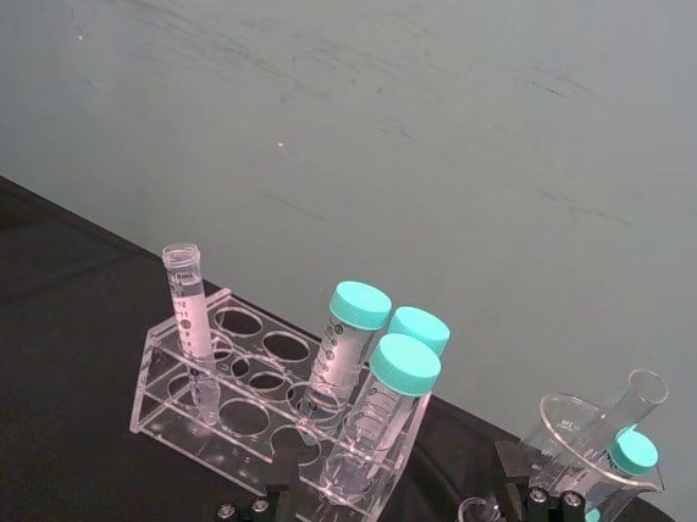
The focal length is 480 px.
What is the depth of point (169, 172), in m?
0.843
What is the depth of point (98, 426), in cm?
28.0
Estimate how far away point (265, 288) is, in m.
0.871
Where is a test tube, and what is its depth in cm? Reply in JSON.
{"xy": [404, 366], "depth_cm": 22.7}
